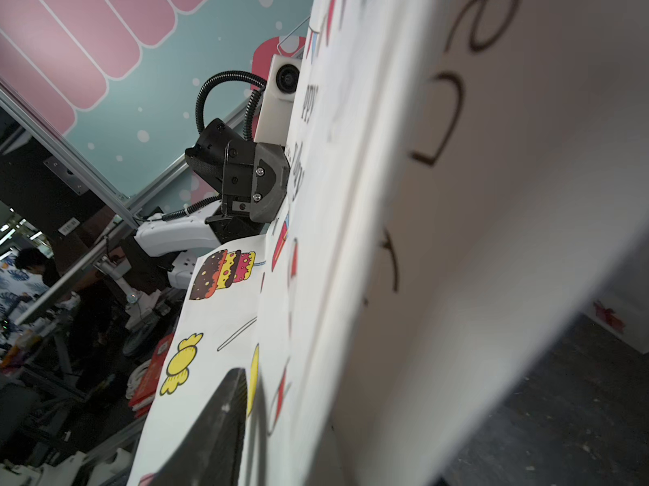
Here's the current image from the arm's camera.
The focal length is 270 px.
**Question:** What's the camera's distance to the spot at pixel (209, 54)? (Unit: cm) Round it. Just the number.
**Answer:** 59

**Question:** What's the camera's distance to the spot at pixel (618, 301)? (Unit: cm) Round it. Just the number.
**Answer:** 31

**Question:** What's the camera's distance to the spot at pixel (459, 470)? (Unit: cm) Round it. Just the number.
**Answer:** 34

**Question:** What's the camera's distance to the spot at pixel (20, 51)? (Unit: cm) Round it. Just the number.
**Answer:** 50

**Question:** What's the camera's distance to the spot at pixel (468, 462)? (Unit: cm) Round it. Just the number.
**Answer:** 34

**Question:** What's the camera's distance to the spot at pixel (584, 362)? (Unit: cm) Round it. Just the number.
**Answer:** 35

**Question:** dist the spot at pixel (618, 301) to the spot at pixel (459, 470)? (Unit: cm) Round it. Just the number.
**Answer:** 24

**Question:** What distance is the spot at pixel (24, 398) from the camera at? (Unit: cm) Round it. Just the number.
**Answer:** 172

